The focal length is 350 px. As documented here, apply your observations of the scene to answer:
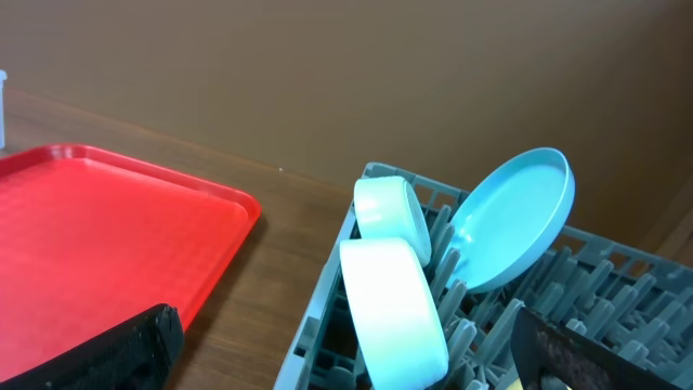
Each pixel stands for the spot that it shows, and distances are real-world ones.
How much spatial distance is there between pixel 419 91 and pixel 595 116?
27.6cm

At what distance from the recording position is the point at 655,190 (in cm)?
58.2

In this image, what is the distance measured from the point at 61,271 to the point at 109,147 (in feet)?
0.927

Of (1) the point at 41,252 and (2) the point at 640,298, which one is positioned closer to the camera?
(1) the point at 41,252

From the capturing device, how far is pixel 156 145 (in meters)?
0.576

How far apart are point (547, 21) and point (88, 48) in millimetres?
722

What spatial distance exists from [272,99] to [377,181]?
0.309 m

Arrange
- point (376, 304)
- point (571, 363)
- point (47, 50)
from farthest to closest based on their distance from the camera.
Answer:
1. point (47, 50)
2. point (376, 304)
3. point (571, 363)

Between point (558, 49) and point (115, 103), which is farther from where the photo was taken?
point (115, 103)

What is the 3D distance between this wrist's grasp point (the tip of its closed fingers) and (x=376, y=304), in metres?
0.111

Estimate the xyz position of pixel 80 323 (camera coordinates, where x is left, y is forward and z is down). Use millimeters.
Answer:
(204, 270, 100)

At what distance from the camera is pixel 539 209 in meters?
0.345

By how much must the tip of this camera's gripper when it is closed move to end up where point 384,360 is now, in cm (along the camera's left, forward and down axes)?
(-2.3, 9.6, 5.6)

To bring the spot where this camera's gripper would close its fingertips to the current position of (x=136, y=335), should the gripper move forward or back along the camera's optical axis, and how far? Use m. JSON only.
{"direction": "back", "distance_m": 0.019}

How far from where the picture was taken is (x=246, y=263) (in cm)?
38.5

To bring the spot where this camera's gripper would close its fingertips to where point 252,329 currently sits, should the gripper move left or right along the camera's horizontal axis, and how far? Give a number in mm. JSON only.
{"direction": "left", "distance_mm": 80}

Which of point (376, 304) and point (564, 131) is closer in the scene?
point (376, 304)

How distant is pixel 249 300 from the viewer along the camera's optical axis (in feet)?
1.119

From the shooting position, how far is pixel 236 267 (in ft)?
1.232

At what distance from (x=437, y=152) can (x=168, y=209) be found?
16.46 inches

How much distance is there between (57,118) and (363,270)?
61.4 cm

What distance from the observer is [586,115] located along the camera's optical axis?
1.786 feet

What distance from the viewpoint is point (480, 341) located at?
1.095 ft

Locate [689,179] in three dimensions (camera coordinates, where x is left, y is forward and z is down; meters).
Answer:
(-0.565, 0.569, -0.024)

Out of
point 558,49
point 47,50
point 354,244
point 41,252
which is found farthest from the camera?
point 47,50

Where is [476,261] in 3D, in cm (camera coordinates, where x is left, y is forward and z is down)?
(-14.9, 39.2, 7.5)

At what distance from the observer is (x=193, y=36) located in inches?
21.87
